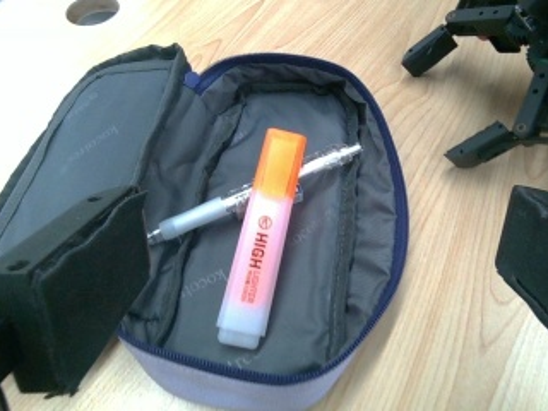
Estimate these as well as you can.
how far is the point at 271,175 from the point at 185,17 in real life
23.0 cm

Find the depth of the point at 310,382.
15.7 cm

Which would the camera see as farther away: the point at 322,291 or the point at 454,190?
the point at 454,190

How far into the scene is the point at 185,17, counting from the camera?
35.2 cm

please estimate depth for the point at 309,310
19.6 cm

